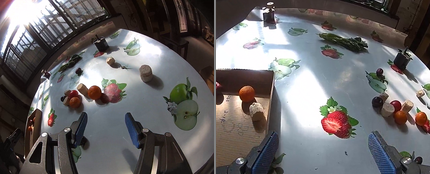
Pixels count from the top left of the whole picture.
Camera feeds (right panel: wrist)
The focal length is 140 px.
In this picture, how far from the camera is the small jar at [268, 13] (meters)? 0.543 m
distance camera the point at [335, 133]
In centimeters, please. 23.3 cm
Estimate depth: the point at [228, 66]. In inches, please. 12.0 in
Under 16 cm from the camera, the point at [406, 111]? Nope
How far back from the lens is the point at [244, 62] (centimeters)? 32.6 cm
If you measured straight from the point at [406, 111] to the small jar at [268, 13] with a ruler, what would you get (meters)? 0.672 m
